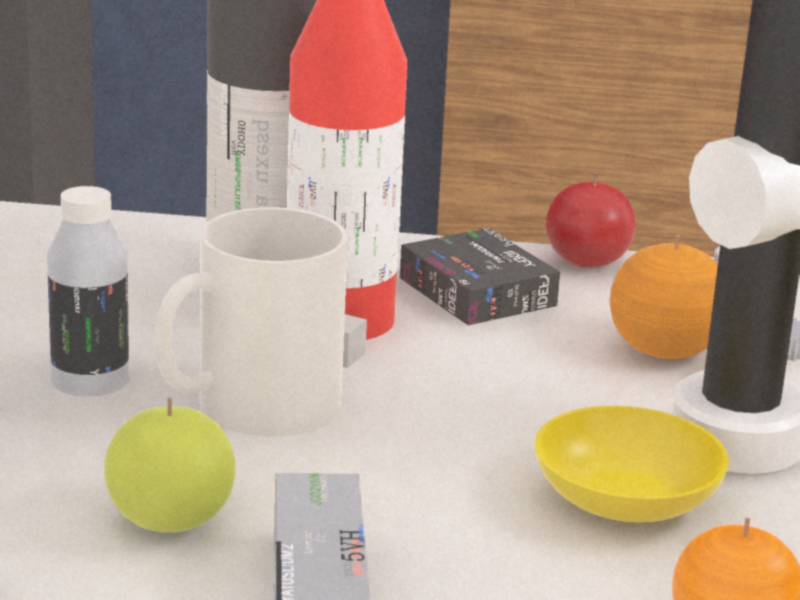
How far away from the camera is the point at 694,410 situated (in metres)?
1.105

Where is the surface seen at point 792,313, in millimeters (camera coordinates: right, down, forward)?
(230, 8, 1089)

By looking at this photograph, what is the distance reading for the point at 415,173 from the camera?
3.476m

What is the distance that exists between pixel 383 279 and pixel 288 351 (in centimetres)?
15.9

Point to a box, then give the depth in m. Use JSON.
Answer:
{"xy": [479, 276], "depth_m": 1.292}

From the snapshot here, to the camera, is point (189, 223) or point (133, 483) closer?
point (133, 483)

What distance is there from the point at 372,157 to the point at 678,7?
6.287 feet

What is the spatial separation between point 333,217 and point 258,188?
3.12 inches

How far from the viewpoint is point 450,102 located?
3120 mm

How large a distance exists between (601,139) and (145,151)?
838mm

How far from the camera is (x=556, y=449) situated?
1088 mm

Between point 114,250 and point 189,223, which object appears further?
point 189,223

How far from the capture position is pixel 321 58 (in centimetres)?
117.7

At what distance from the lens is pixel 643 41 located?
3.046 meters

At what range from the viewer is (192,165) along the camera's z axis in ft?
11.137

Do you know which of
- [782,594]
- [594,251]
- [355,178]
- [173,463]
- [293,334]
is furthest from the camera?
[594,251]

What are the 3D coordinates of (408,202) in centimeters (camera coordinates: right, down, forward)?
(1.6, -18.4, 349.8)

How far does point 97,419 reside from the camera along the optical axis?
1133 mm
